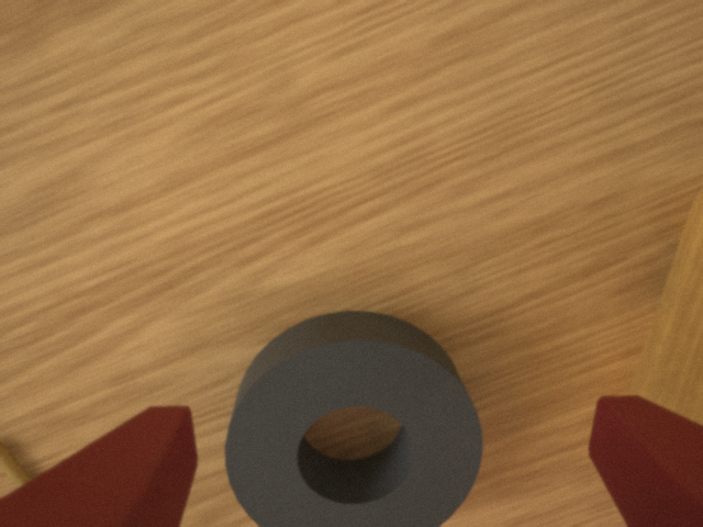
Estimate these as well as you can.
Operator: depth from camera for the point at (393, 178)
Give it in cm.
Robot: 14.5 centimeters.
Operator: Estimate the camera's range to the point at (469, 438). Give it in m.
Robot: 0.149 meters.
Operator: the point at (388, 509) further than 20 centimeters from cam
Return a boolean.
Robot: False
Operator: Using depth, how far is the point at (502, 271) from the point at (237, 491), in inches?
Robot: 3.8 inches.
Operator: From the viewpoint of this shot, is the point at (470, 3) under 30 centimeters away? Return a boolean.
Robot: True
